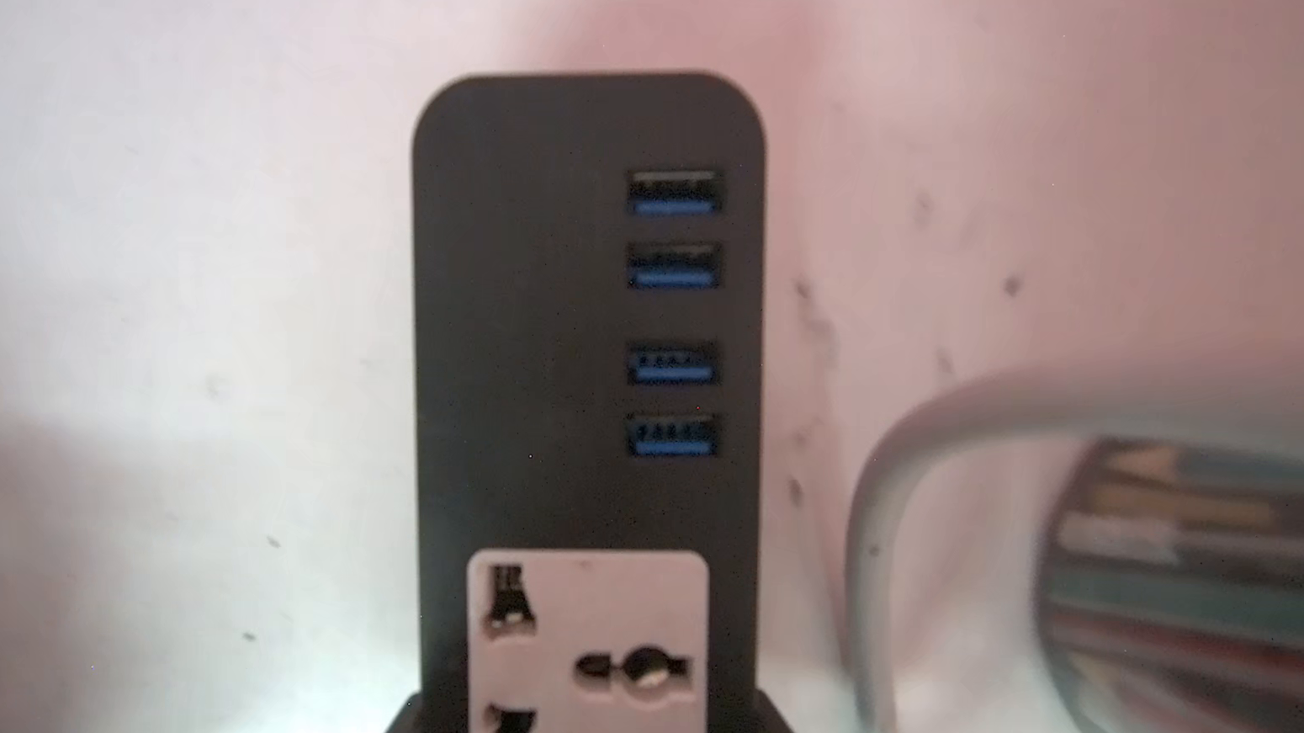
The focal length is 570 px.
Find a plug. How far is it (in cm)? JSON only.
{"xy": [589, 624], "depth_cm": 7.8}
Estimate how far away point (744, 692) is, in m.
0.078
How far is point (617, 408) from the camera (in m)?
0.079
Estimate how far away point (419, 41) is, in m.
0.103
